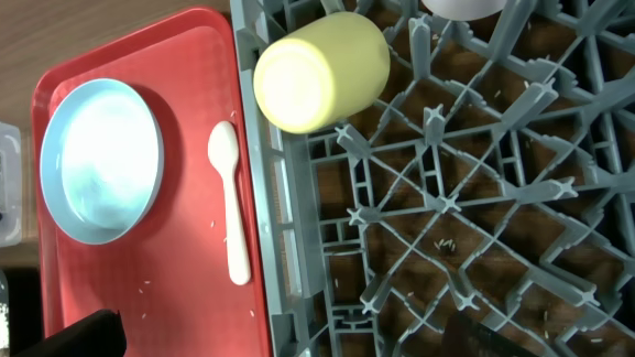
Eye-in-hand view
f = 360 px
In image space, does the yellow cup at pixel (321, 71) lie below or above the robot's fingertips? above
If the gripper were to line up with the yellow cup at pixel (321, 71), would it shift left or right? right
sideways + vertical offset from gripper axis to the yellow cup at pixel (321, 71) right 0.02 meters / up 0.05 meters
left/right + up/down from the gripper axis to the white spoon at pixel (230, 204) left 0.05 meters / down 0.08 meters
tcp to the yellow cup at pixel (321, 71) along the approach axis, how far 0.14 meters
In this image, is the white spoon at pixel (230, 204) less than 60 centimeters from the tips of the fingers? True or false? true
